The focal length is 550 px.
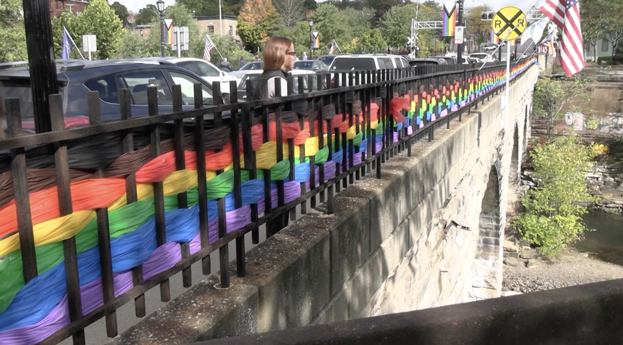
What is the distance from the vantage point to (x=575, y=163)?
2734cm

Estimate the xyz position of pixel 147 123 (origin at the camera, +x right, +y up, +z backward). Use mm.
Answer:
(-630, 189, -2117)

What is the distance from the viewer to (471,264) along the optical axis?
36.1ft

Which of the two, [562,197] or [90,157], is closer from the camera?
[90,157]

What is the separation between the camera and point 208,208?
2.59 m

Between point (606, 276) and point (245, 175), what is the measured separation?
22978 mm

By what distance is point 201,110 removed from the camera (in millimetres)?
2406

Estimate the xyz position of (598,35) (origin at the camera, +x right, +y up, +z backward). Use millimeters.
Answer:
(34648, 16618, -66750)

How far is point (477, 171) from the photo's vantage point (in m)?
9.72

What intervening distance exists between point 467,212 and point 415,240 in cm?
407

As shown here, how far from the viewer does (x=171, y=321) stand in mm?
2250

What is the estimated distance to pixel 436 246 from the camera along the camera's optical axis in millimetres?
6441

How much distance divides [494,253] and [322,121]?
11232 millimetres

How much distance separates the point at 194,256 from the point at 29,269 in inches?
32.7

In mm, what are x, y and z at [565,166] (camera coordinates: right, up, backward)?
(12417, 304, -27000)

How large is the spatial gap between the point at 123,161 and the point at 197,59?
14658mm

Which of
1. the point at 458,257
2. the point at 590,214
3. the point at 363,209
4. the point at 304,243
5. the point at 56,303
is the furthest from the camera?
the point at 590,214

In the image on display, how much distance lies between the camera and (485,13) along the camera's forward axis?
3172cm

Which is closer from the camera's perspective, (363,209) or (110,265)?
(110,265)

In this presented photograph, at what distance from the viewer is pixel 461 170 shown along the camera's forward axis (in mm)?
7523

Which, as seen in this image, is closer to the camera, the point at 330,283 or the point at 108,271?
the point at 108,271

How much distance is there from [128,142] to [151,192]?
25 centimetres

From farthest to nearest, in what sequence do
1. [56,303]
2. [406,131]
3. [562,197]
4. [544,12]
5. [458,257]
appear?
[562,197], [544,12], [458,257], [406,131], [56,303]
